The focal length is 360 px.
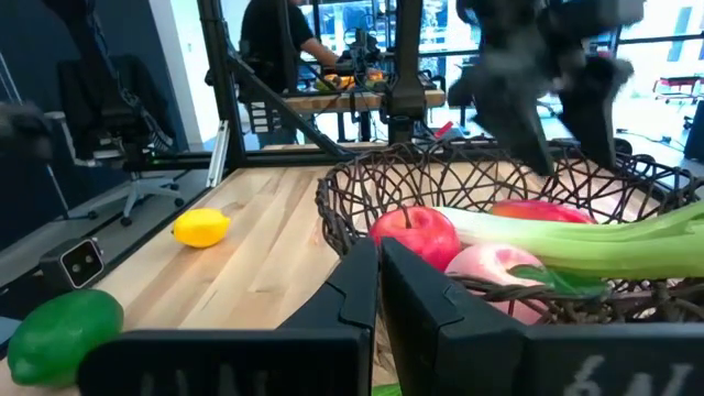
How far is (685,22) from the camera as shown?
3.647 metres

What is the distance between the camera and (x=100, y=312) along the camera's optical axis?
291 mm

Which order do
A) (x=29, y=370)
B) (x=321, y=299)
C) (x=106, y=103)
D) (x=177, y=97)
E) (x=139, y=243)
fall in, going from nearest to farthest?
(x=321, y=299), (x=29, y=370), (x=139, y=243), (x=106, y=103), (x=177, y=97)

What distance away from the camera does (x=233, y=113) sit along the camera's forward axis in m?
0.745

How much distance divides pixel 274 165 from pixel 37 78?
9.459 ft

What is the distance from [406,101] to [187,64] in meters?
3.682

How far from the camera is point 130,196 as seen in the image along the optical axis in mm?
2891

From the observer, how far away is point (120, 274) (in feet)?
1.406

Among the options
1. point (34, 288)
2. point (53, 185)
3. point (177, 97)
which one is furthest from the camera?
point (177, 97)

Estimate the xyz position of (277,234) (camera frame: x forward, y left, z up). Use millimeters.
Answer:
(497, 102, -50)

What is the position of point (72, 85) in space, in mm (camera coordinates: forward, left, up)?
(2254, 1776, 723)

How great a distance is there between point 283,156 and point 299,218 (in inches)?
11.42

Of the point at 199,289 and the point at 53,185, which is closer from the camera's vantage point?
the point at 199,289

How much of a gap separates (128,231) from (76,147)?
0.656 m

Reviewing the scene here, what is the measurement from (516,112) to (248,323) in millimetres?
297

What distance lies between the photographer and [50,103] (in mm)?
2664

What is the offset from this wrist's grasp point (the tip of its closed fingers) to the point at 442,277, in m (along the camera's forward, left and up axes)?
(-0.031, -0.009, 0.001)

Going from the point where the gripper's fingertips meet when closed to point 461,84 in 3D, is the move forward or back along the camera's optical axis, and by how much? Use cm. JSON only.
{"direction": "forward", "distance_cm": 16.9}

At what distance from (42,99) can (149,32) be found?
1296mm

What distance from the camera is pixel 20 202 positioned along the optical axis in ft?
8.222

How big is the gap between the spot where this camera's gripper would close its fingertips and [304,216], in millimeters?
446

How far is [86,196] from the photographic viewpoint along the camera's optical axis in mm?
2976

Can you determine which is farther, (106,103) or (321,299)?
(106,103)

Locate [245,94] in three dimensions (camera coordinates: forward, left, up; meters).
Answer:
(0.747, 0.220, 0.219)

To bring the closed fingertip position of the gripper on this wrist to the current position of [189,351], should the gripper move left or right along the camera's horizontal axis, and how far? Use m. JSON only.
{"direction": "left", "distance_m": 0.026}

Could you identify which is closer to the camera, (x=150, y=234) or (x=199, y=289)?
(x=199, y=289)

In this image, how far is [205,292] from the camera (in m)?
0.386
